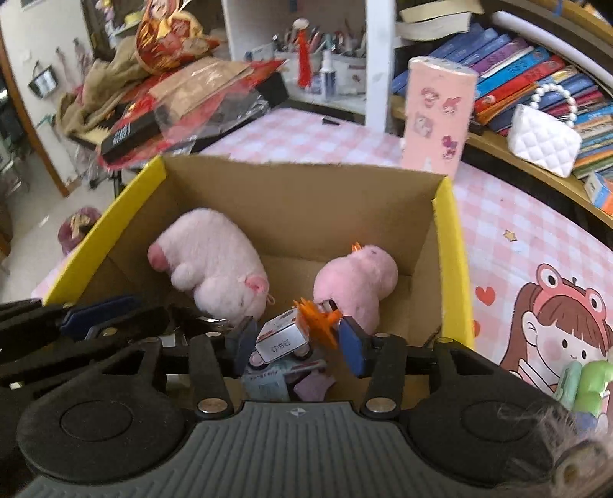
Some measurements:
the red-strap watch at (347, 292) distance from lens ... Not in frame.
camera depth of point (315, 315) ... 189 millimeters.
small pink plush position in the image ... (354, 278)
